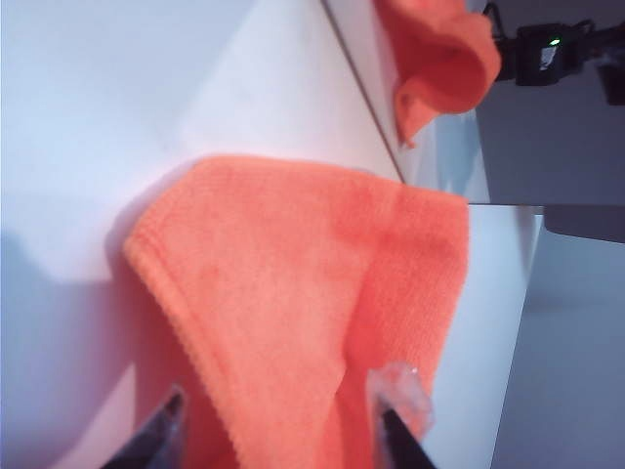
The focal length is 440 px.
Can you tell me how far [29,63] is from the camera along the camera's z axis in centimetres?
10.1

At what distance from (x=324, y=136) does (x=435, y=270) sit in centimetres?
8.7

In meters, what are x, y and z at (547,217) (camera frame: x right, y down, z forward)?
(0.513, -0.041, 1.009)

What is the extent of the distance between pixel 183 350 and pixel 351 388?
0.390 ft

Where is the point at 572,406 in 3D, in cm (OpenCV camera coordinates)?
(65.8, 44.7, 116.2)

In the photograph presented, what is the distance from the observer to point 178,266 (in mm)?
132

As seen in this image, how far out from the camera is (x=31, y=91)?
4.04 inches

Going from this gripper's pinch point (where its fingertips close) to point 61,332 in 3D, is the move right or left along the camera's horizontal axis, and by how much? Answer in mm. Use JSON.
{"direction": "left", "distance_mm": 59}

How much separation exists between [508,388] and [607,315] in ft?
1.094

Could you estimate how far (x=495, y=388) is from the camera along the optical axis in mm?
883

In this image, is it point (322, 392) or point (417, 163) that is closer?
point (322, 392)

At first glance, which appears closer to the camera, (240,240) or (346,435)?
(240,240)

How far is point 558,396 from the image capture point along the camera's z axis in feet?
3.891

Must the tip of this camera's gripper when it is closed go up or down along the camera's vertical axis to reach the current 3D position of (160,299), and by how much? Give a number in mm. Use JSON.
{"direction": "up", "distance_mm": 21}

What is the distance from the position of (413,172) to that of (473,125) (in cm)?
17.7

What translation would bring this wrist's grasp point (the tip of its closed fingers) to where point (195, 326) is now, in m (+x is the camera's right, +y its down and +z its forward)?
(-0.025, -0.013, 0.025)

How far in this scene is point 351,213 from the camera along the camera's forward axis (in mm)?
213

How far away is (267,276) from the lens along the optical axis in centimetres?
18.1

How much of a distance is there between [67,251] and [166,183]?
36mm

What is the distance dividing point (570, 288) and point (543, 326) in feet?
0.446

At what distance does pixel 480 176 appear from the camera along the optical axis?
0.524 metres

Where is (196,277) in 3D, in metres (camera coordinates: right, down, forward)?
(-0.040, 0.013, 0.142)

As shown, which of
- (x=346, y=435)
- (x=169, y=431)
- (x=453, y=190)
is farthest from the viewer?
(x=453, y=190)

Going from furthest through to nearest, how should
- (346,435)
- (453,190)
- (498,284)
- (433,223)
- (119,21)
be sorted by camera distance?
(498,284) > (453,190) > (346,435) > (433,223) > (119,21)

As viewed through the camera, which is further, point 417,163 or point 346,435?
point 417,163

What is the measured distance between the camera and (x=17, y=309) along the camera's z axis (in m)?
0.107

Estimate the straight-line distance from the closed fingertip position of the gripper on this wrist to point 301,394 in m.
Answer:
0.113
